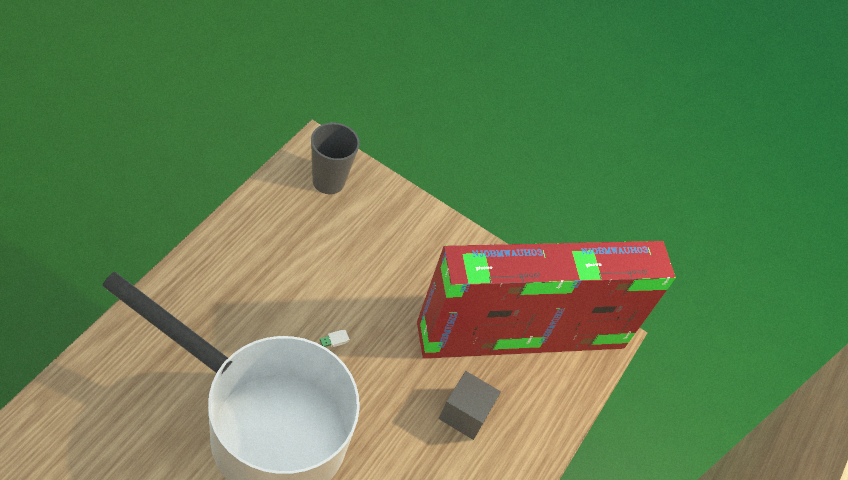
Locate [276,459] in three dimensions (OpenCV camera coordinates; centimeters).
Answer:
(-17.5, 26.1, 116.3)

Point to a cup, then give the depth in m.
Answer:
[332,146], 1.394 m

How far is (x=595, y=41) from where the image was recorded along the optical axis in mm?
2619

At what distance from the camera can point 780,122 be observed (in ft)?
8.43

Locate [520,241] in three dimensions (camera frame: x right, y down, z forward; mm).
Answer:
(216, 3, 2190)

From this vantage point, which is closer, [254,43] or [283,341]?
[283,341]

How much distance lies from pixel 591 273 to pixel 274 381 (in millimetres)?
413

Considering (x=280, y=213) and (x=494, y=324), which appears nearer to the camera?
(x=494, y=324)

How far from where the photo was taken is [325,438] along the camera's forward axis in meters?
1.19

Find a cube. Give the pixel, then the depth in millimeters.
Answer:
(469,405), 1197 millimeters

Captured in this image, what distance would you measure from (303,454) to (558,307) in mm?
359

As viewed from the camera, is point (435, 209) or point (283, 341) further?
point (435, 209)

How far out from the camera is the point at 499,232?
7.198ft

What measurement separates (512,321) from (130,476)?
49.1 centimetres

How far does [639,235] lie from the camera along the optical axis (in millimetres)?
2263

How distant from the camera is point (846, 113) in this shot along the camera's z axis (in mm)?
2638

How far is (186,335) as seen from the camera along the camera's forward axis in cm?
112.2

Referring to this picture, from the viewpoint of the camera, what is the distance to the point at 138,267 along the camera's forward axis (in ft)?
6.48

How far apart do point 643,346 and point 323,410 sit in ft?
3.48
